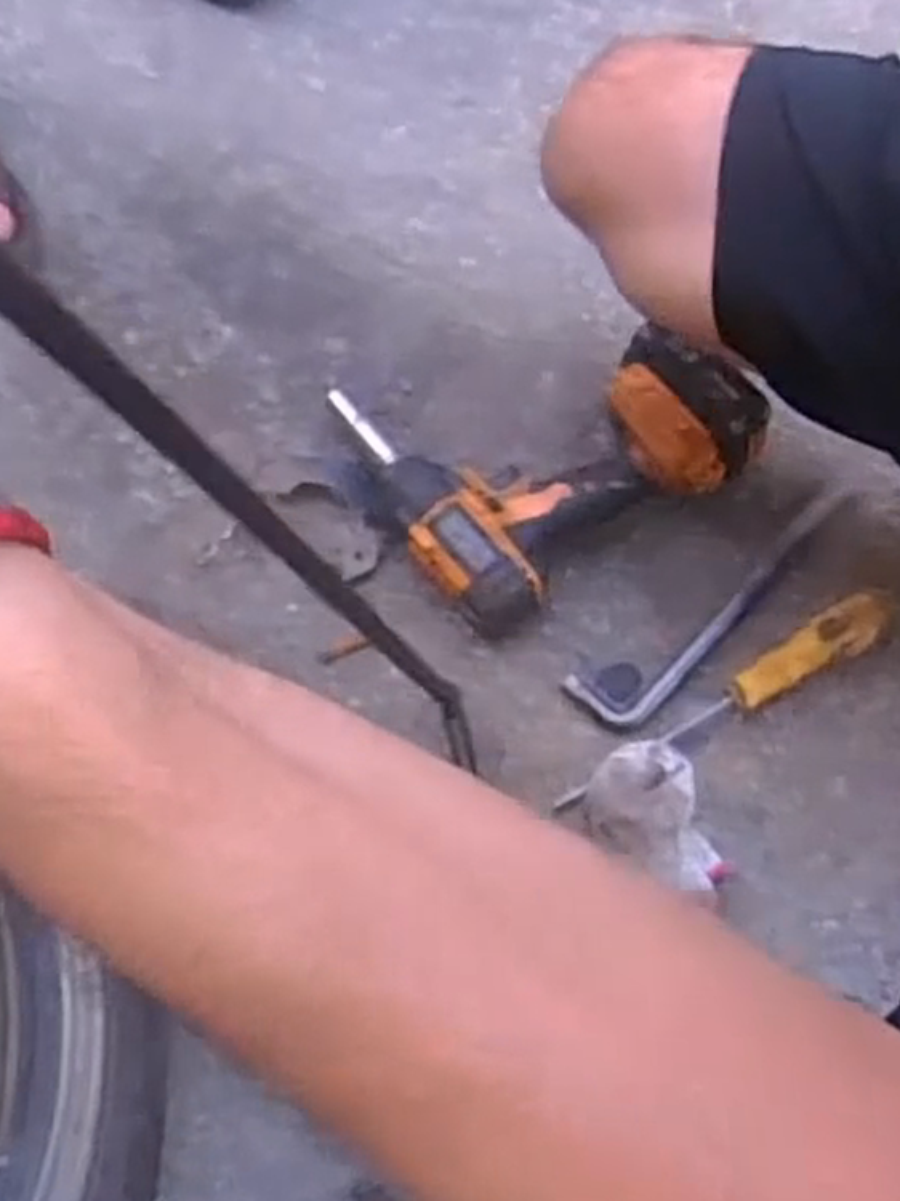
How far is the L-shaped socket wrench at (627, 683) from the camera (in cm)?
85.0
